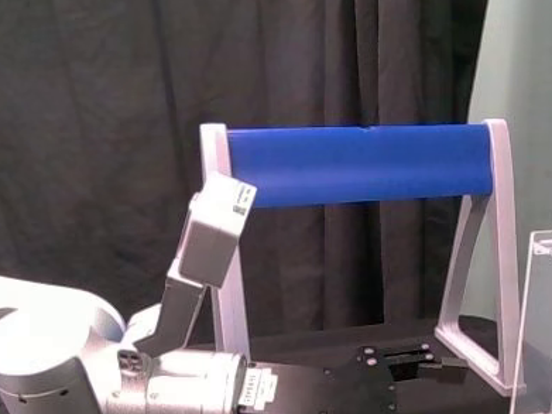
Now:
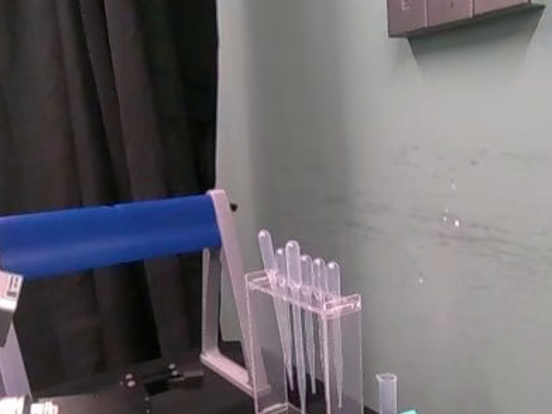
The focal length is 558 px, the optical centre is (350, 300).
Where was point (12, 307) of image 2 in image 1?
[236, 231]
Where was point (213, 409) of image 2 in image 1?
[451, 400]
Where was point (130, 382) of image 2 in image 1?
[370, 359]
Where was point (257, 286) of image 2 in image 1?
[548, 250]
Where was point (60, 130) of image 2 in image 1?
[311, 59]
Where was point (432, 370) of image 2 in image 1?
out of view
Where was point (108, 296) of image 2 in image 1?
[336, 245]
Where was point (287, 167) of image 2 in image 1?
out of view
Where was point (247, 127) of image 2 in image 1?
[510, 67]
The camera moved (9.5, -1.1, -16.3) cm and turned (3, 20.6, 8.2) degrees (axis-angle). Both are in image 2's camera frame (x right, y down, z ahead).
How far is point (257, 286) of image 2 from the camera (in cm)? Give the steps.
Same point in image 1: (548, 250)
Lens distortion: small
Corrected for the turn = (548, 250) rotated by (-3, -20.6, -8.2) degrees = (333, 269)
Shift in x = 333 - 257 = 76 px
Pixels from centre = 333 - 350 = -17 px
Depth = (focal length · move right - pixels from centre · move ahead) / shift = (558 · 9.5 - (-17) · (-16.3)) / 76 = (5301 - 277.1) / 76 = 5023.9 / 76 = 66.1 cm
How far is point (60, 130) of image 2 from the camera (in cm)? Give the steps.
Same point in image 1: (311, 59)
Lens distortion: small
Corrected for the turn = (311, 59) rotated by (-3, -20.6, -8.2) degrees = (62, 93)
Shift in y = 93 - 130 = -37 px
Pixels from centre = 93 - 300 = -207 px
Depth = (focal length · move down - pixels from centre · move ahead) / shift = (558 · (-1.1) - (-207) · (-16.3)) / (-37) = (-613.8 - 3374.1) / (-37) = -3987.9 / (-37) = 107.8 cm
